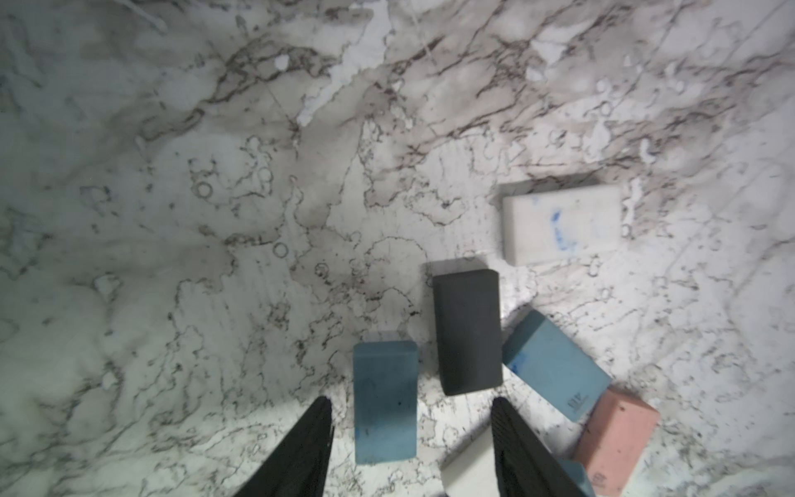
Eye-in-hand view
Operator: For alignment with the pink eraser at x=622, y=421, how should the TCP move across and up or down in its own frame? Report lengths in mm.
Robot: 96 millimetres to the right; 30 millimetres down.
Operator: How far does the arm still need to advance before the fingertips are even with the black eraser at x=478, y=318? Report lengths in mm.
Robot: Approximately 20 millimetres.
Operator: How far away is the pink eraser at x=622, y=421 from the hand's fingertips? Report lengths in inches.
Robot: Approximately 4.0 inches.
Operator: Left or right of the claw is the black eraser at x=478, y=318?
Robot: Right.
